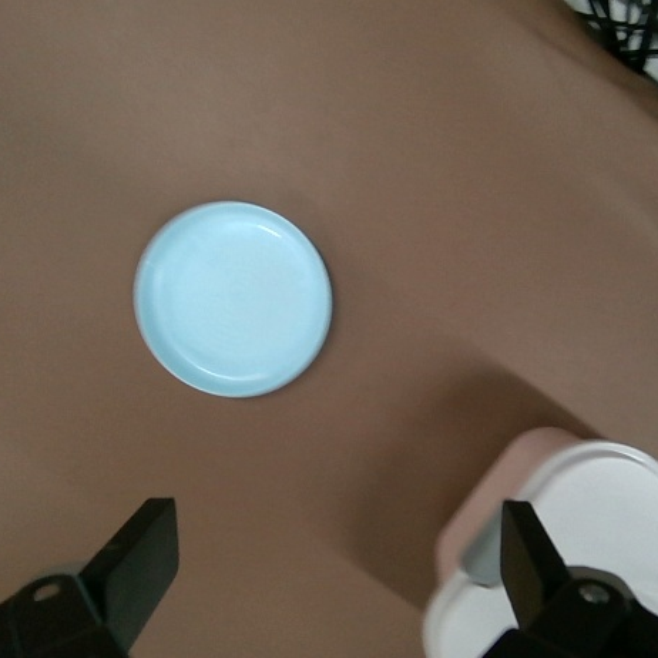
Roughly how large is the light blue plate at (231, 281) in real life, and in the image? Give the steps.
Real size ~ 19.0 cm
Edges: (134, 299), (331, 299)
Apparent size = 331 - 134 = 197 px
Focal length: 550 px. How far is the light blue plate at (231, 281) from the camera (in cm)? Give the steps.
Depth = focal length * real size / apparent size = 550 * 19.0 / 197 = 53.0 cm
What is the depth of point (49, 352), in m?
0.549
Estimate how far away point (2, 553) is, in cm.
56.8
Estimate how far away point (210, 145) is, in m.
0.532
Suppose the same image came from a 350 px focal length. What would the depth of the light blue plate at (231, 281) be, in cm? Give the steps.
Depth = focal length * real size / apparent size = 350 * 19.0 / 197 = 33.8 cm
